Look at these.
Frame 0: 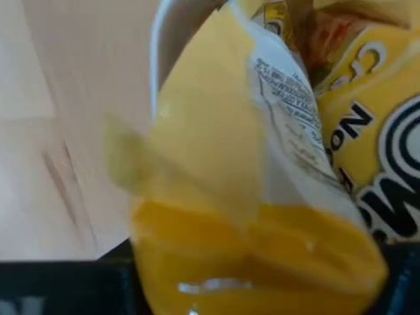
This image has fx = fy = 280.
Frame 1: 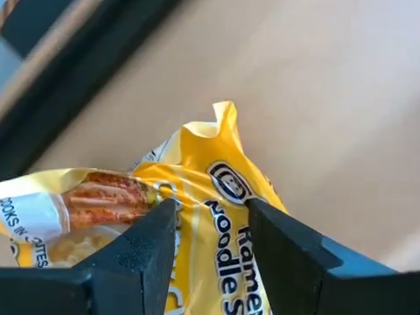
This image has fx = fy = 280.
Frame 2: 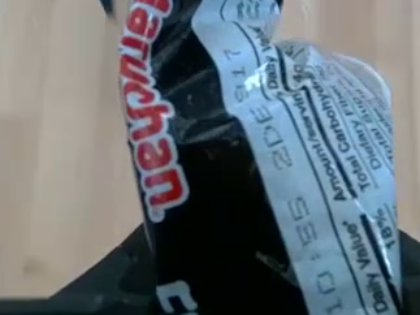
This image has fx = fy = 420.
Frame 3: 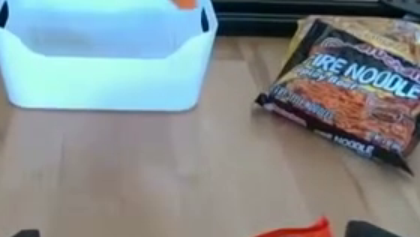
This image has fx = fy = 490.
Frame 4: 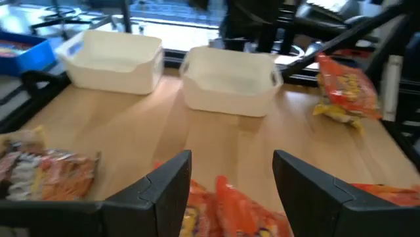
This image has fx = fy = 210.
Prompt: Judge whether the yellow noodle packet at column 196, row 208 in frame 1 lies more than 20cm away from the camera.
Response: no

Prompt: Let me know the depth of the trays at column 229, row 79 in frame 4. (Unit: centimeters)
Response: It's about 53cm away.

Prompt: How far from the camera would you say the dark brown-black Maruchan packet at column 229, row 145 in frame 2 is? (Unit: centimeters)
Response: It's 7cm away.

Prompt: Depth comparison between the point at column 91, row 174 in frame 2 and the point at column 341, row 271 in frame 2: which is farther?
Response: The point at column 91, row 174 in frame 2, it's more distant.

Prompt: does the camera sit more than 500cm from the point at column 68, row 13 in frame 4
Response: no

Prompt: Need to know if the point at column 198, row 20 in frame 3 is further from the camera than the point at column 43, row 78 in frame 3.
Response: yes

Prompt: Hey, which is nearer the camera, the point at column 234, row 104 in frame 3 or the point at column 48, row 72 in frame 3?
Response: The point at column 48, row 72 in frame 3 is closer.

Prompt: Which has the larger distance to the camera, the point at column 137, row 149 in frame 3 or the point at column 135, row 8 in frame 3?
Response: That would be the point at column 135, row 8 in frame 3.

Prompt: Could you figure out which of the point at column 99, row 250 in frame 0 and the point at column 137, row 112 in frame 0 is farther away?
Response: The point at column 99, row 250 in frame 0 is further.

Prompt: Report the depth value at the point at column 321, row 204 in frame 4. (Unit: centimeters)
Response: 7cm.

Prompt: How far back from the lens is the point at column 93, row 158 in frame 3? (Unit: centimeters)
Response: Maybe 39cm.

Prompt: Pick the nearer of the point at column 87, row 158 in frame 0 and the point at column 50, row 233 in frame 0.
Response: The point at column 87, row 158 in frame 0, it seems.

